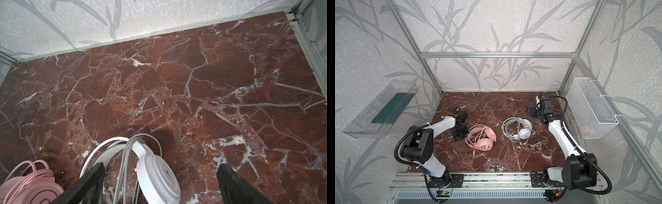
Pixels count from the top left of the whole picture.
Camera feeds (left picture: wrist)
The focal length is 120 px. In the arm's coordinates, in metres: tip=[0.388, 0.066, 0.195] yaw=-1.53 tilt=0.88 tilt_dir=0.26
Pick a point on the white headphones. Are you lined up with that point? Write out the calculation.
White headphones: pixel (155, 177)
Going straight down, the gripper lands at: (178, 158)
Error right in the picture ≈ -0.029 m
Error up in the picture ≈ -0.021 m
Picture right, in the arm's axes = (cos(yaw), sin(yaw)) = (cos(-1.53), sin(-1.53)) = (0.041, -0.999)
Picture up, in the arm's axes = (-sin(yaw), cos(yaw)) = (0.999, 0.041)
Move = error right · picture right + error up · picture up = -0.029 · (0.041, -0.999) + (-0.021) · (0.999, 0.041) = (-0.022, 0.028) m
Target = tip + move = (0.388, 0.066) + (-0.022, 0.028) = (0.366, 0.094) m
Distance to move = √((-0.022)² + 0.028²) = 0.036 m
Lined up (within 0.02 m)? 0.036 ≥ 0.02, so no
